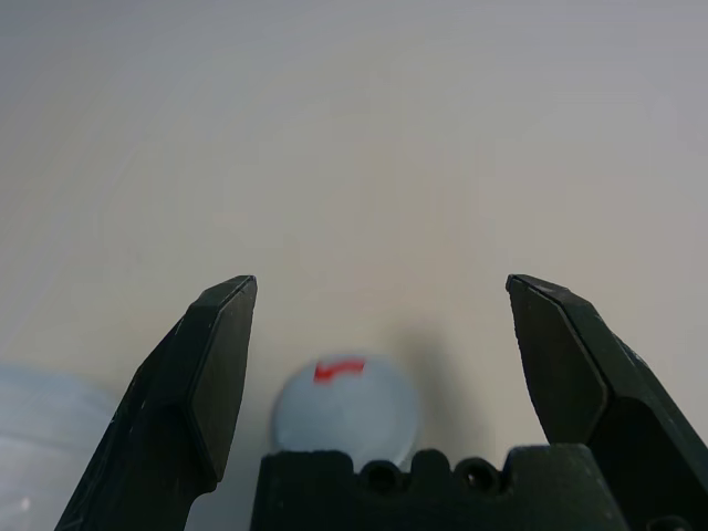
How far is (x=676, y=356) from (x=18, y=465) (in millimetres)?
257

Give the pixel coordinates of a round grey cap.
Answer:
(344,405)

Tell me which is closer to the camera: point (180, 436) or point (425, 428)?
point (180, 436)

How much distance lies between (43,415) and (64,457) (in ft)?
0.081

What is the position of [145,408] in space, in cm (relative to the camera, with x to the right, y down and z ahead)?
(-3.4, 2.4, 7.3)

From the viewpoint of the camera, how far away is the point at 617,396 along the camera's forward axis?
0.077 m

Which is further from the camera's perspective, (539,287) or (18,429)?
(18,429)

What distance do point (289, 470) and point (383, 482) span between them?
0.047 ft

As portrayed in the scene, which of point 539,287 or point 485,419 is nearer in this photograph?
point 539,287

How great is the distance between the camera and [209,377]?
0.085 meters

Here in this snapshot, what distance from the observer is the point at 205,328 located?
9.2 cm

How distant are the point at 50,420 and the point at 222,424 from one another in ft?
0.440

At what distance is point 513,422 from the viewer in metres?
0.155

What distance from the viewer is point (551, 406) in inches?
3.95

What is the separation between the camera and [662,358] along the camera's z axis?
0.165 m

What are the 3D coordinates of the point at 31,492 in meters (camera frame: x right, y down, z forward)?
(-0.117, 0.085, 0.159)

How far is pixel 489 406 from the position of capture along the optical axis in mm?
160

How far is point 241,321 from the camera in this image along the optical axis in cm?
11.1
